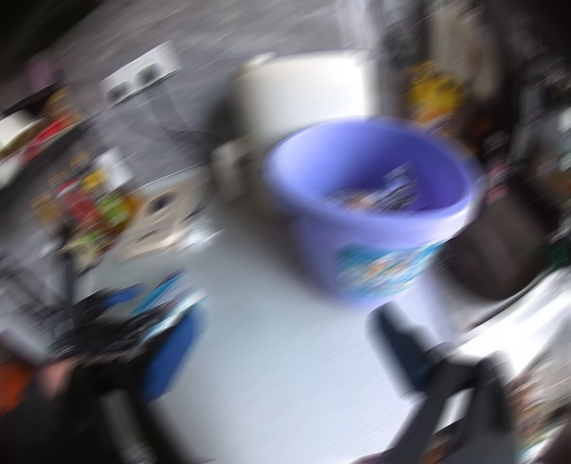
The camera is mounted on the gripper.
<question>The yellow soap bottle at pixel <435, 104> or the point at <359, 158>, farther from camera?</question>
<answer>the yellow soap bottle at pixel <435, 104></answer>
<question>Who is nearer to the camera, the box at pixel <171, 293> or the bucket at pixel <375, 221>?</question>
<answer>the bucket</answer>
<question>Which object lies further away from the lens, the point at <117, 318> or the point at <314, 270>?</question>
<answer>the point at <117, 318></answer>
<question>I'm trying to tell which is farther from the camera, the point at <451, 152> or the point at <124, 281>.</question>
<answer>the point at <124, 281></answer>
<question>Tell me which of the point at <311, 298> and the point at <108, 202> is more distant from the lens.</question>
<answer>the point at <108, 202></answer>
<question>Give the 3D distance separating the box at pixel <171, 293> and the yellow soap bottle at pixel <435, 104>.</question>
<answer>64.8 cm</answer>
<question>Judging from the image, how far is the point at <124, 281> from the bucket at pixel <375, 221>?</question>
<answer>45.0 cm</answer>
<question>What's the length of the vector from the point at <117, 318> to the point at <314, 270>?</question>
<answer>35.5 cm</answer>
